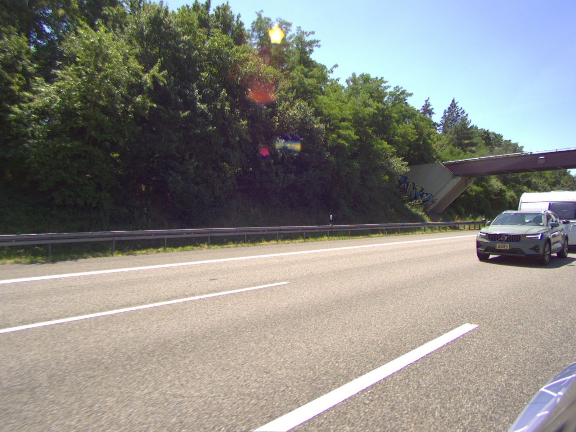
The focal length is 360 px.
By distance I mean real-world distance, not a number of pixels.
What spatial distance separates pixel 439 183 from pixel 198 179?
94.0ft

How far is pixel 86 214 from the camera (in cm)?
1553

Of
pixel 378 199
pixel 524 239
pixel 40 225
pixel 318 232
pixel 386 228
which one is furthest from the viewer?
pixel 378 199

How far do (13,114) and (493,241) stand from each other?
58.9 feet

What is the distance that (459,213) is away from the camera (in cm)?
4428

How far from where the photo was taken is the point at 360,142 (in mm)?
29605

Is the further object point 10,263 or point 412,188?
point 412,188

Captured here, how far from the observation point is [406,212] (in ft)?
118

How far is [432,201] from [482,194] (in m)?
12.4

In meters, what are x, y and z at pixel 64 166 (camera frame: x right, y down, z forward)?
(-10.06, -2.16, 15.45)

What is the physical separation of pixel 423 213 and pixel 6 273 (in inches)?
1401

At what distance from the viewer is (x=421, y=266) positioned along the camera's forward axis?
10.0 m

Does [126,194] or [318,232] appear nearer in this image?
[126,194]

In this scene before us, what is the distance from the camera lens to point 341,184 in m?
29.2

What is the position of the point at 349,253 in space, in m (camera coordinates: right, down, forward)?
(2.16, 1.28, 12.79)

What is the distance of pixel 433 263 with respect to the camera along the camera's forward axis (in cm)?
1075

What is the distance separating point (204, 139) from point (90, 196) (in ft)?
21.8

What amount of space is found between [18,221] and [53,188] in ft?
9.57

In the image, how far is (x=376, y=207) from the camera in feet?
110

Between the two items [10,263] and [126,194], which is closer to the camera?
[10,263]

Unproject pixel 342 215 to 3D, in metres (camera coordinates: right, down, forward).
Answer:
(3.99, -0.03, 26.70)

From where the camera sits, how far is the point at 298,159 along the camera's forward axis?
25.9 metres

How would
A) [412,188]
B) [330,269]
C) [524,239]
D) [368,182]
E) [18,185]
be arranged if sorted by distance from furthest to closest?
[412,188]
[368,182]
[18,185]
[524,239]
[330,269]
